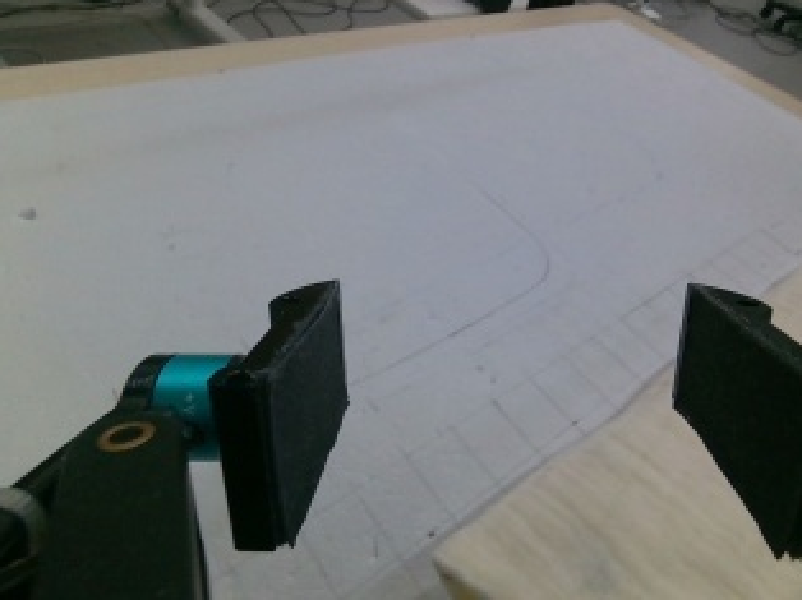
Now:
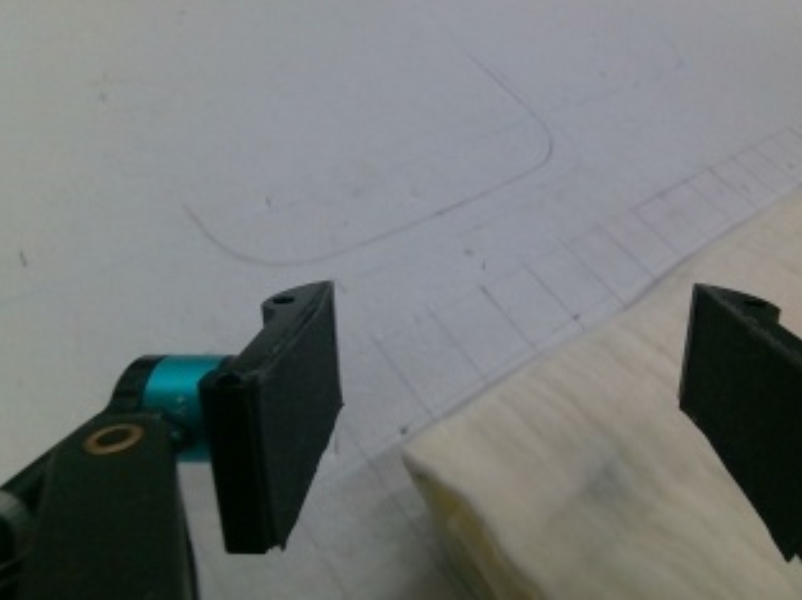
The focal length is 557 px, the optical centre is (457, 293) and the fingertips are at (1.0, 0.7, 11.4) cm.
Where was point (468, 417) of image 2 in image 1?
[485, 523]
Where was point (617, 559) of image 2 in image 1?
out of view
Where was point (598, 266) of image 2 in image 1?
[594, 374]
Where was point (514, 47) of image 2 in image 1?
[513, 172]
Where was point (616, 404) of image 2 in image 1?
[607, 509]
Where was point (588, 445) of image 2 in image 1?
[585, 546]
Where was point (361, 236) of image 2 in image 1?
[388, 359]
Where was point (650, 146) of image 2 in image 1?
[635, 257]
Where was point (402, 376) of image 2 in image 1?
[428, 485]
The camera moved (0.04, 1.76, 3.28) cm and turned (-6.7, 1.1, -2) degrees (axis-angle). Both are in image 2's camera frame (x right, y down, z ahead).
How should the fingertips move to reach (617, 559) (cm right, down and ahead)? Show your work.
Same point in image 1: out of view, so can't triangulate
Depth by eye ≈ 11.1 cm
Right of the camera = (x − centre x) × depth / focal length = (617 − 457) × 11.1 / 557 = 3.2 cm
Down from the camera = (y − centre y) × depth / focal length = (559 − 293) × 11.1 / 557 = 5.3 cm
From the fingertips = (right, down, depth) − fingertips = (3.2, 5.3, 11.1) − (1.0, 0.7, 11.4) = (2.2, 4.6, -0.3) cm
Between the fingers? no
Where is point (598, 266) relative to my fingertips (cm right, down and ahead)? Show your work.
Same point in image 1: (594, 374)
Lens distortion: small
Corrected for the turn = (594, 374) rotated by (6.7, -1.1, 2) degrees = (580, 313)
Parallax in y = 313 − 266 = 47 px
Pixels from centre = 313 − 293 = 20 px
Depth = (focal length × move down − pixels from centre × move ahead) / parallax = (557 × 1.76 − 20 × 3.28) / 47 = (980.32 − 65.6) / 47 = 914.72 / 47 = 19.5 cm
Right of the camera = (x − centre x) × depth / focal length = (598 − 457) × 19.5 / 557 = 4.9 cm
Down from the camera = (y − centre y) × depth / focal length = (266 − 293) × 19.5 / 557 = -0.9 cm
From the fingertips = (right, down, depth) − fingertips = (4.9, -0.9, 19.5) − (1.0, 0.7, 11.4) = (3.9, -1.6, 8.1) cm
Between the fingers? no
